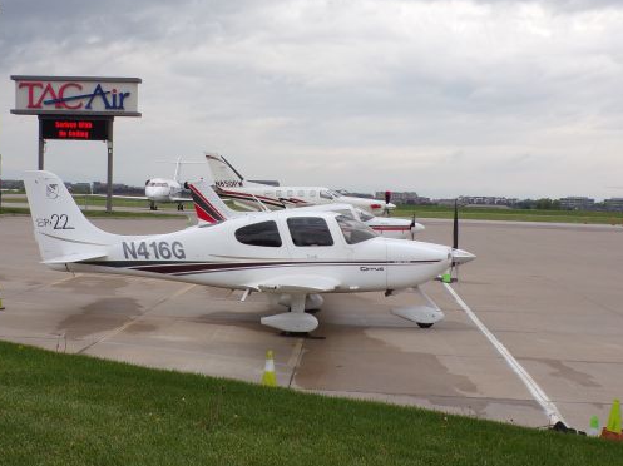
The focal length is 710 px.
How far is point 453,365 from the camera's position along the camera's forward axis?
9.68m

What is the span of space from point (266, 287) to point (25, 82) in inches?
1358

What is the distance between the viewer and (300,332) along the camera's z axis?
446 inches

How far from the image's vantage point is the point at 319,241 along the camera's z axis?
38.7 ft

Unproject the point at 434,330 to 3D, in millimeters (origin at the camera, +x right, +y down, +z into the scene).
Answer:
(2131, 1687, 12222)

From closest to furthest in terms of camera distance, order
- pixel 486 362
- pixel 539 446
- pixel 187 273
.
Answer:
pixel 539 446
pixel 486 362
pixel 187 273

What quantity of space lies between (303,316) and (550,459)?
618 cm

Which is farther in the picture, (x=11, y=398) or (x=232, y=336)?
(x=232, y=336)

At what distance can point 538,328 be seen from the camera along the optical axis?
41.1 ft

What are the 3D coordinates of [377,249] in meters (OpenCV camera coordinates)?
(1.11, 0.29, 11.84)

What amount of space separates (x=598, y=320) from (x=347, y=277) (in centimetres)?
535

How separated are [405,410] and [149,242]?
264 inches

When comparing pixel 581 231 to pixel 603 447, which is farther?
pixel 581 231

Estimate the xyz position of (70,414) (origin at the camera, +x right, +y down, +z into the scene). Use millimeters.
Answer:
(-2030, 1528, 5897)

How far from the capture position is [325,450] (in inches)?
211

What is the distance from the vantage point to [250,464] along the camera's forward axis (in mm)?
4949

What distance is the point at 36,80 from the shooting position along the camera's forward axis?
4063cm

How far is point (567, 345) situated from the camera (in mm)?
11218

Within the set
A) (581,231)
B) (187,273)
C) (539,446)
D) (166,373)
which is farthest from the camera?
(581,231)

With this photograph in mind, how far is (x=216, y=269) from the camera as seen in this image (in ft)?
39.2

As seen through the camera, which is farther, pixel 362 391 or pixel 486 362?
pixel 486 362

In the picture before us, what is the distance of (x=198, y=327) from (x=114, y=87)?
32.1m

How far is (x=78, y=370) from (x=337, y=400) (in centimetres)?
288
